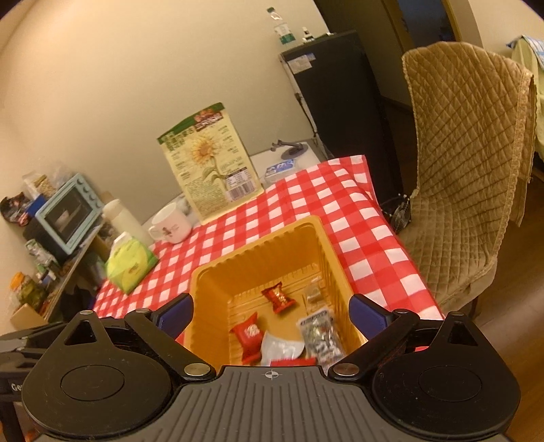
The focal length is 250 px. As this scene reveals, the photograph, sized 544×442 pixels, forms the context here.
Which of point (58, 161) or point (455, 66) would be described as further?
point (58, 161)

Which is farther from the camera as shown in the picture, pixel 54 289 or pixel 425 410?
pixel 54 289

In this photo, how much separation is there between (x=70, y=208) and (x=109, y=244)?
0.337 m

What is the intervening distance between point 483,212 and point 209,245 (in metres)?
0.738

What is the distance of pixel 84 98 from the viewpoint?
96.6 cm

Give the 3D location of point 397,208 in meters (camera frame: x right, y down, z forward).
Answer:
(0.384, -0.080, 0.706)

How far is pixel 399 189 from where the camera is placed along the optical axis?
1.043 metres

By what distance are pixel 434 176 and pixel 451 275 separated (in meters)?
0.340

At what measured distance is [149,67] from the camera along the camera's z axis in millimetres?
947

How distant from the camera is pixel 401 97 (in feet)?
7.464

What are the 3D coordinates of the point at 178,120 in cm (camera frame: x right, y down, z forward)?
(-46.6, -57.4, 113.2)

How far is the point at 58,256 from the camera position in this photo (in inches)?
39.23

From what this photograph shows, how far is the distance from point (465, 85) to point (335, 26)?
3281 millimetres

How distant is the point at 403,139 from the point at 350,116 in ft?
4.954

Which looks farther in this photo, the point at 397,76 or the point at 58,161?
the point at 397,76

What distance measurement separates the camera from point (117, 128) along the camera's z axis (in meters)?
1.109

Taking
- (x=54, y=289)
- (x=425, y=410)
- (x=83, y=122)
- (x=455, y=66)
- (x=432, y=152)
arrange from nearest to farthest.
(x=425, y=410)
(x=455, y=66)
(x=432, y=152)
(x=54, y=289)
(x=83, y=122)

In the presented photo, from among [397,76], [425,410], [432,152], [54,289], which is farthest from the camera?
[397,76]

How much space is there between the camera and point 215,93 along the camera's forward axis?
1.070 m

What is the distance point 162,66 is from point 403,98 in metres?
2.489

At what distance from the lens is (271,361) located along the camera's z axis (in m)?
0.268

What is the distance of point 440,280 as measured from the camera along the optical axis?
57.5cm

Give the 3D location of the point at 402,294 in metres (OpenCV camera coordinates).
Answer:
(0.165, 0.075, 0.283)
